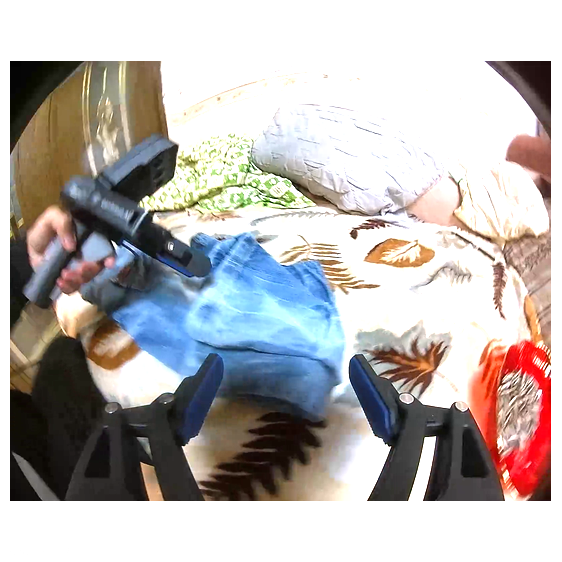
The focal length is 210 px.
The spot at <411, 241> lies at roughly 37.7 centimetres from the camera.
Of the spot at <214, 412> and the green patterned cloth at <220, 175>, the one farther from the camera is the green patterned cloth at <220, 175>.
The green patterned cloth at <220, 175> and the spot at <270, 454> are 66.6 centimetres apart.
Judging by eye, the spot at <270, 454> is 13.8 centimetres from the camera.
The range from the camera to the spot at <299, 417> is 16.0 centimetres.
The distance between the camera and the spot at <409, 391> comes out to 16.4 centimetres.
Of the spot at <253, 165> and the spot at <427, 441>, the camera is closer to the spot at <427, 441>.
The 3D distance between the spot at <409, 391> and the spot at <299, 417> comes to 11.0 centimetres.
